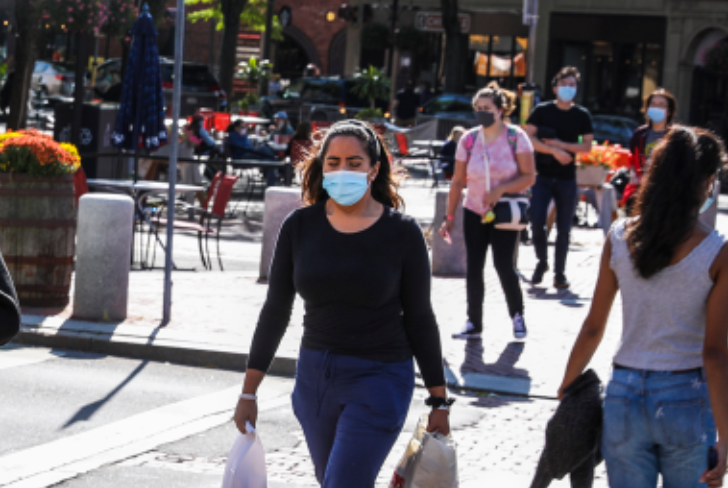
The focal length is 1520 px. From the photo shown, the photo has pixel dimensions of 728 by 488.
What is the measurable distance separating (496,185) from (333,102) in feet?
106

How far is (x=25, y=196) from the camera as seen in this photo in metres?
11.5

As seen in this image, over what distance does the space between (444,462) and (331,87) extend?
39137mm

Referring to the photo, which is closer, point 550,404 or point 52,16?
point 550,404

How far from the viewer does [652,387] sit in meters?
4.80

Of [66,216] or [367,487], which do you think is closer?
[367,487]

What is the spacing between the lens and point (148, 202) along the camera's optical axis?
17.1 metres

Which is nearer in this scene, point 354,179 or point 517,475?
point 354,179

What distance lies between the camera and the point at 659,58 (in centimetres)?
4792

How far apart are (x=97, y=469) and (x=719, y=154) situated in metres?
3.76

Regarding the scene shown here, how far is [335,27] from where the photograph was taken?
62531 mm

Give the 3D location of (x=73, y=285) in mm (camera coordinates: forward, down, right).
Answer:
(11975, 329, -2315)

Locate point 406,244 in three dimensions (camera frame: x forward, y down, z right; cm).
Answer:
(501, 0, 14)

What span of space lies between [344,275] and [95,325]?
22.0ft

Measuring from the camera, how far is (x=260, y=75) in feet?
159

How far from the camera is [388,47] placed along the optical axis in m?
49.2

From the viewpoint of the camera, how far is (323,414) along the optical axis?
501cm

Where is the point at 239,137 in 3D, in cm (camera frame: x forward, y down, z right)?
(2505, -176, -206)

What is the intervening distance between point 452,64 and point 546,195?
34.2 m

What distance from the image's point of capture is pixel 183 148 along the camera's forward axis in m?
22.4

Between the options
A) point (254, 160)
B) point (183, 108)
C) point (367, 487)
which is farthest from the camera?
point (183, 108)

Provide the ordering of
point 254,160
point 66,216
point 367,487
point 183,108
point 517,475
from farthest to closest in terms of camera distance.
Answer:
point 183,108
point 254,160
point 66,216
point 517,475
point 367,487

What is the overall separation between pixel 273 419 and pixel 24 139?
370cm
